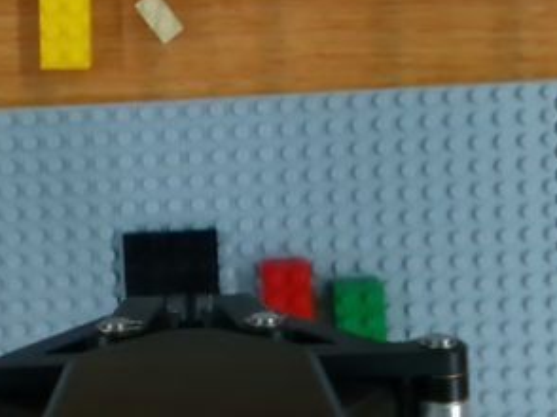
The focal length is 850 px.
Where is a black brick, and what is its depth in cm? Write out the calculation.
Position in the image: (169, 262)
Edges: (124, 264), (217, 260)
Span in pixels = √((217 - 124)² + (264 - 260)²) = 93 px
Physical span ≈ 3.1 cm
Depth = focal length · physical span / span in pixels = 850 · 3.1 / 93 = 28.3 cm
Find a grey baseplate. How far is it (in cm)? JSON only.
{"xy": [57, 192], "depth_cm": 29.0}
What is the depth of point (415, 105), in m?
0.29
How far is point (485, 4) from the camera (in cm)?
28.7
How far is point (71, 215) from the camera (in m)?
0.29
